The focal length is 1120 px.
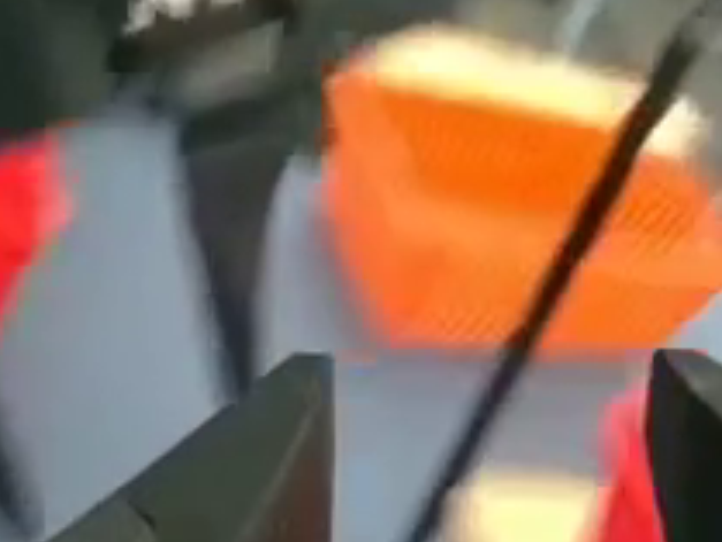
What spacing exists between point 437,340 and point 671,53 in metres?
0.208

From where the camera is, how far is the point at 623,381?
449 millimetres

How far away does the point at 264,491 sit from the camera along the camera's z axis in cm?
7.5

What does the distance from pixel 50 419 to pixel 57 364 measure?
24 millimetres

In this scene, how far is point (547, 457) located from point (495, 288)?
0.063 meters

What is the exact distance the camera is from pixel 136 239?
16.26 inches

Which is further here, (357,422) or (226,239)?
(357,422)

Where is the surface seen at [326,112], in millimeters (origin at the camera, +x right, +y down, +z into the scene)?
(-6, -31, 214)

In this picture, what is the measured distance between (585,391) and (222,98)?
0.872ft

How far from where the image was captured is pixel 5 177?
0.319 metres

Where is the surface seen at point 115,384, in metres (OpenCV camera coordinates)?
(-0.075, 0.035, 0.348)

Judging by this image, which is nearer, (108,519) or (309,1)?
(108,519)

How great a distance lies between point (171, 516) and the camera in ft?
0.234

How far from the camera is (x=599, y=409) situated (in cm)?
42.8

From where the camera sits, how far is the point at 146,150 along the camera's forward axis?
464 mm

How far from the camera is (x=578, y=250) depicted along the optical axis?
254 millimetres

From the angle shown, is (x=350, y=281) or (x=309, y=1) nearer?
(x=309, y=1)

